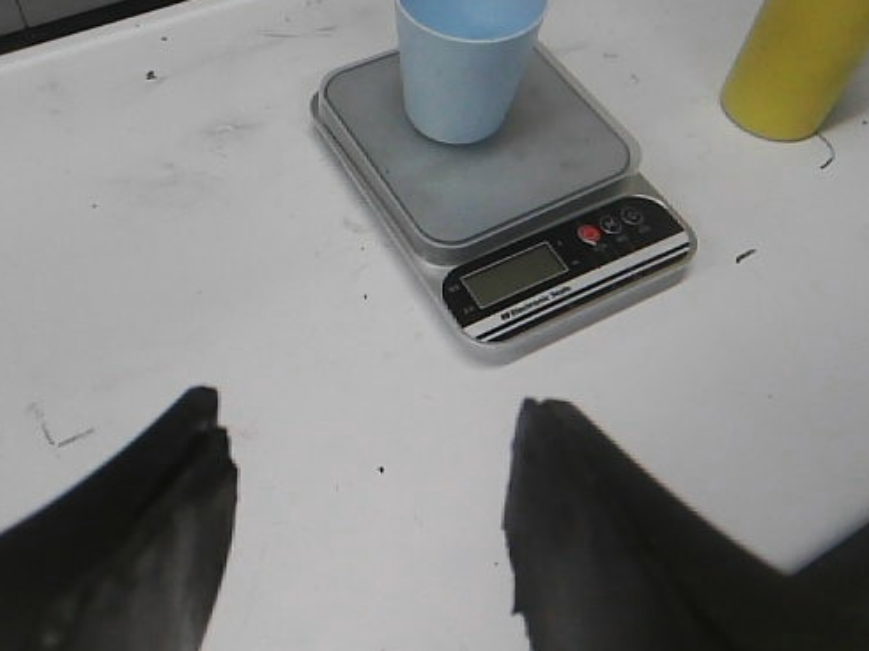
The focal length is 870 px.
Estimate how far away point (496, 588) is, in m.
0.37
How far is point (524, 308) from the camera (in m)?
0.43
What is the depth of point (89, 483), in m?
0.09
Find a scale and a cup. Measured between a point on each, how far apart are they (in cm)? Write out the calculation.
Scale: at (533, 230), depth: about 46.3 cm
Cup: at (469, 2), depth: about 45.8 cm
Gap across the image: about 12.5 cm
Depth gap = 46.3 - 45.8 = 0.5 cm
Total distance = sqrt(gap across the image^2 + depth gap^2) = sqrt(12.5^2 + 0.5^2) = 12.5 cm
